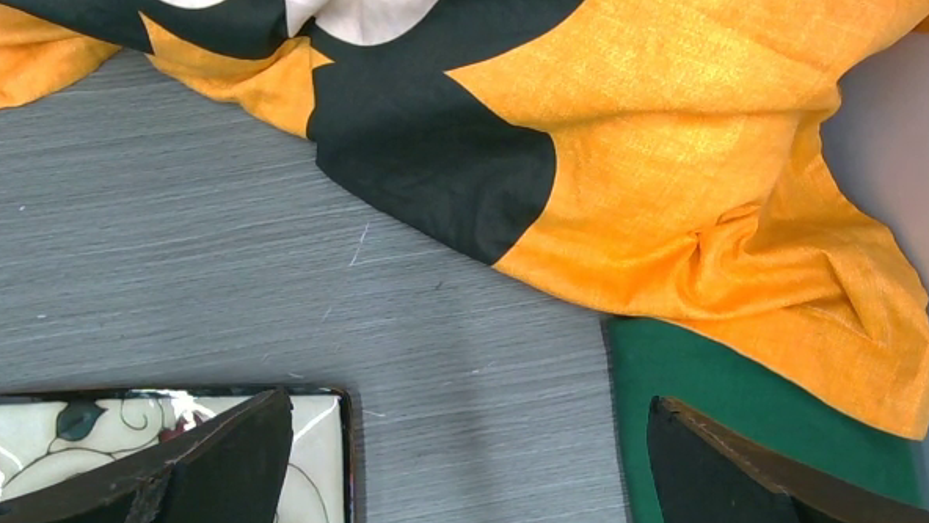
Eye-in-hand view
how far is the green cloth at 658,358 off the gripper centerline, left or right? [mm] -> Approximately 97 millimetres right.
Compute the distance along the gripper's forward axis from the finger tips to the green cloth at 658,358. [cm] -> Roughly 11.7 centimetres.
